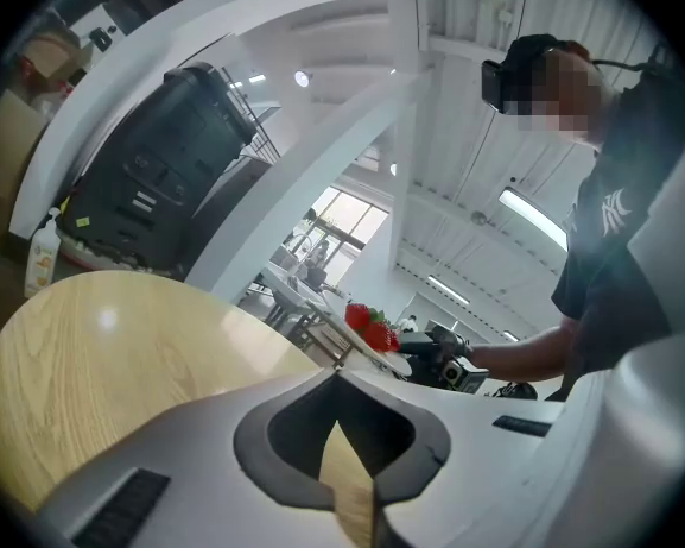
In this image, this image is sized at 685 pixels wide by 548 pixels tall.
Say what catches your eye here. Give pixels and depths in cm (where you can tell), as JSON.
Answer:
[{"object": "strawberries", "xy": [367, 322], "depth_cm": 19.8}, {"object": "table", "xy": [102, 365]}, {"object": "plate", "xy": [399, 363], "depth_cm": 21.0}]

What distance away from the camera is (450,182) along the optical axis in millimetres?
1728

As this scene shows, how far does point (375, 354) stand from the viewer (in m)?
0.182

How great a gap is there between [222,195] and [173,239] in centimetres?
39.7

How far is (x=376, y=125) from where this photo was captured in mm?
843

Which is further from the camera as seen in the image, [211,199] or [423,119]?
[423,119]

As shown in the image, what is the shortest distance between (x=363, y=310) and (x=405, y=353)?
0.103 metres

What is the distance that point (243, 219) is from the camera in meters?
0.704

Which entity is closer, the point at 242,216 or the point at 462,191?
the point at 242,216

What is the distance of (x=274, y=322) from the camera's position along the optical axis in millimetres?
1033

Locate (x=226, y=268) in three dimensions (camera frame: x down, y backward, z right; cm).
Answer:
(-2.5, -65.4, -47.3)

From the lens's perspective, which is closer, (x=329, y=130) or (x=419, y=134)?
(x=329, y=130)

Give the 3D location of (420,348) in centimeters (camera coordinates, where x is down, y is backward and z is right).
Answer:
(11.1, -24.3, 11.6)

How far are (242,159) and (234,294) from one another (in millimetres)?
895

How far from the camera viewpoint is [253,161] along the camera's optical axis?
0.940 meters

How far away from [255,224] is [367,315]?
0.661 m

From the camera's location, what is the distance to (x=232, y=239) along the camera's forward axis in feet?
2.259

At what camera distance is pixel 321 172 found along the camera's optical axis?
30.25 inches
